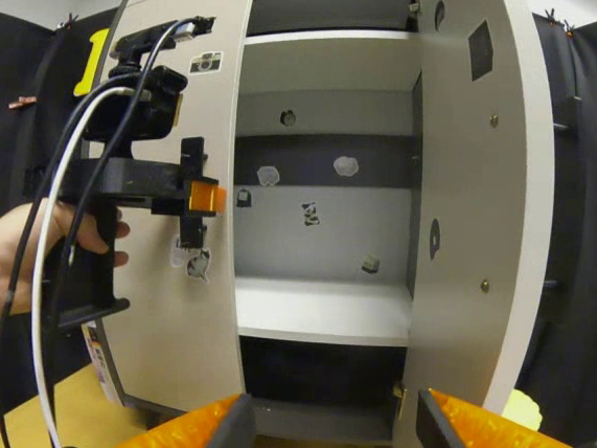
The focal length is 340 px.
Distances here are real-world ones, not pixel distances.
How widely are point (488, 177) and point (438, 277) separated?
14.0 cm

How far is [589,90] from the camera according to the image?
2.474 feet

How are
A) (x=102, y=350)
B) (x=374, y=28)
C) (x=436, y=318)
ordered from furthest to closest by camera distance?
1. (x=374, y=28)
2. (x=102, y=350)
3. (x=436, y=318)

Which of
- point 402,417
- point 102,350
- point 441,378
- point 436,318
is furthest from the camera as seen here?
point 102,350

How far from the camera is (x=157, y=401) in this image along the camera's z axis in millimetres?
489

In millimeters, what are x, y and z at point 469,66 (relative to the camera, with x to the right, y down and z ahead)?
(111, -124, 181)

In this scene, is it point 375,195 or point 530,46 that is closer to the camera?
point 530,46

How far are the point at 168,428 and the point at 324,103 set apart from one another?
0.72m

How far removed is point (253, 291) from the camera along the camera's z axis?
24.58 inches

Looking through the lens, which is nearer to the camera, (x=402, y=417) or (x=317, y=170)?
(x=402, y=417)

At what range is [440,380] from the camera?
0.716 ft

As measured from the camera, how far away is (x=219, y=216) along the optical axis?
41.0cm

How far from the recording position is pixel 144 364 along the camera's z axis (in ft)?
1.55

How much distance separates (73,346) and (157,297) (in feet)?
2.47

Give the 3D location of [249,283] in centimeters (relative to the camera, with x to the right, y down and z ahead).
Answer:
(-10.5, 13.9, 68.6)

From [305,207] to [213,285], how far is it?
0.35m

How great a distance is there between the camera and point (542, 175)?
11.2 cm

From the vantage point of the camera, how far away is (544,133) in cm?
11.0

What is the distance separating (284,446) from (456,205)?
0.60 meters

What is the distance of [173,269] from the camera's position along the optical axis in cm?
43.3

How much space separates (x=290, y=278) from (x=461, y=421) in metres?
0.62

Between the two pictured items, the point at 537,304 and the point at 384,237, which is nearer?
the point at 537,304

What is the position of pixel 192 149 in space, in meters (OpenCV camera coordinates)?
(-0.123, -0.099, 0.364)
